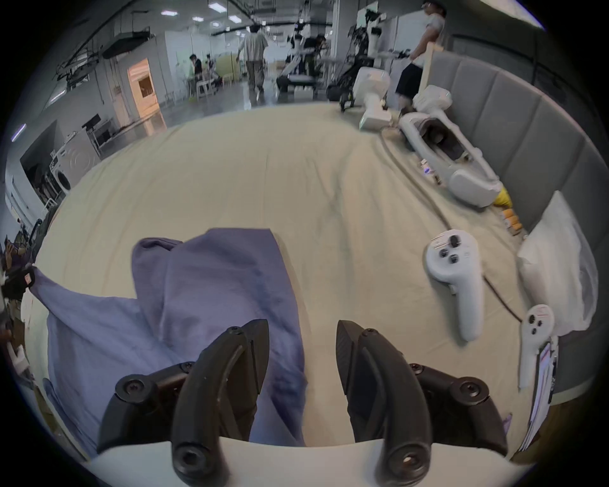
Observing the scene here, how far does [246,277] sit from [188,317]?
0.073 metres

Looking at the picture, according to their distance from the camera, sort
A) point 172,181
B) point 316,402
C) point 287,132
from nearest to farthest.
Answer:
1. point 316,402
2. point 172,181
3. point 287,132

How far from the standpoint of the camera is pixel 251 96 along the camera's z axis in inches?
105.15

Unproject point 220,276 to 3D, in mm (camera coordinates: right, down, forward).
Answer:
(-86, 34, 170)

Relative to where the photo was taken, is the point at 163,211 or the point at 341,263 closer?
the point at 341,263

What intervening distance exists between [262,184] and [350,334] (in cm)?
22.8

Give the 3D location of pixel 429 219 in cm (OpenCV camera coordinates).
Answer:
(18.1, -3.5, 22.0)

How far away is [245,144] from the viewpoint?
0.331 meters

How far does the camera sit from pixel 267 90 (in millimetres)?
2906

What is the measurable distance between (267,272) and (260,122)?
1.435 feet

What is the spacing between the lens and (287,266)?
17.8 centimetres

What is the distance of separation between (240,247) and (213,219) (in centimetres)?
6.8

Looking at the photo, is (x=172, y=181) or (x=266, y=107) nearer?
(x=172, y=181)

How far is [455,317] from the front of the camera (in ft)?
0.472

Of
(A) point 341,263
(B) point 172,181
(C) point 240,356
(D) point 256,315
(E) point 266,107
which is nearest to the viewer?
(C) point 240,356

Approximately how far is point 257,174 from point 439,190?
12.63 inches

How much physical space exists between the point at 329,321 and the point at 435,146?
0.489m

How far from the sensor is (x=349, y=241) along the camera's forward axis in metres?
0.197

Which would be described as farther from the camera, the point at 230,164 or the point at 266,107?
the point at 266,107

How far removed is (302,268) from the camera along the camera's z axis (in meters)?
0.178

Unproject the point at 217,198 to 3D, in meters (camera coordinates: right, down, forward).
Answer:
(-0.125, -0.066, 0.234)

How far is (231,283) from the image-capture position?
0.166m

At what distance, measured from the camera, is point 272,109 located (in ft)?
1.629
